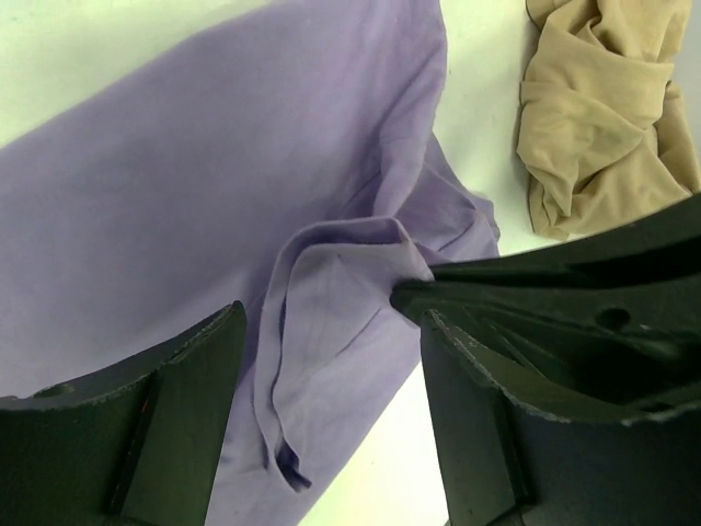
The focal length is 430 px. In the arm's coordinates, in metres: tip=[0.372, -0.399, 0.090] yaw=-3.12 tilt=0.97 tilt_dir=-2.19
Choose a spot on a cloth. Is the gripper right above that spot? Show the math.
Cloth: at (264, 169)
Where the gripper would land: (243, 286)
Gap right in the image ≈ 0.012 m
Gap up in the image ≈ 0.053 m
Image right, in the arm's axes = (cos(yaw), sin(yaw)) = (cos(-3.12), sin(-3.12)) = (-1.000, -0.022)
Image up, in the arm's axes = (-sin(yaw), cos(yaw)) = (0.022, -1.000)
Move = gap right * image right + gap up * image up = 0.012 * (-1.000, -0.022) + 0.053 * (0.022, -1.000) = (-0.011, -0.053) m
Goal = tip + move = (0.372, -0.399) + (-0.011, -0.053) = (0.361, -0.452) m
Distance to move = sqrt((-0.011)^2 + (-0.053)^2) = 0.054 m
Lined up (within 0.02 m)? 0.054 >= 0.02, so no
